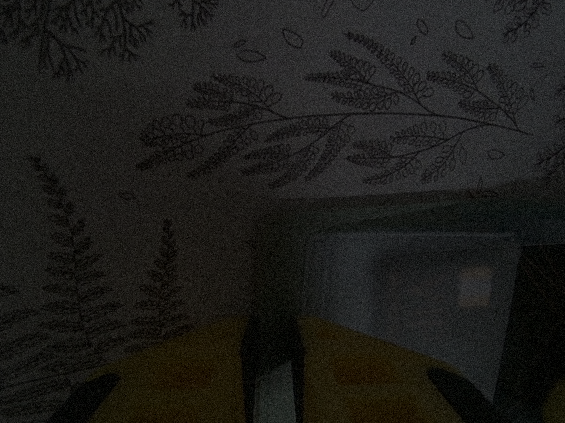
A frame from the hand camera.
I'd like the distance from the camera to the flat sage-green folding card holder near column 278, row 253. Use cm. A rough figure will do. About 9 cm
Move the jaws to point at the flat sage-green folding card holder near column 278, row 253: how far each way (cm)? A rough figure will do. 0 cm to the right and 2 cm up
